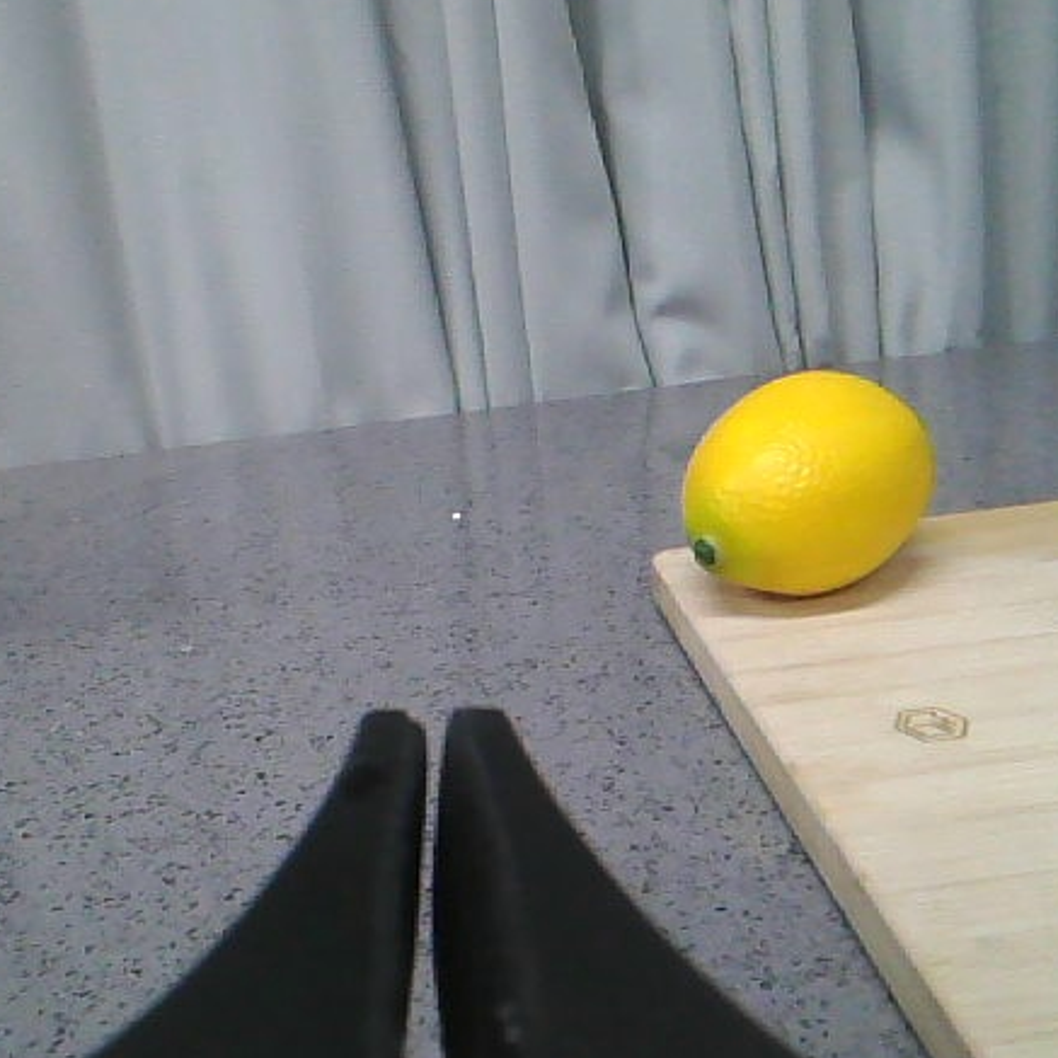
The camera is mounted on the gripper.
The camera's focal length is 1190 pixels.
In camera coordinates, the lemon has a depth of 35.2 centimeters.
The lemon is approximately 7.7 centimeters in width.
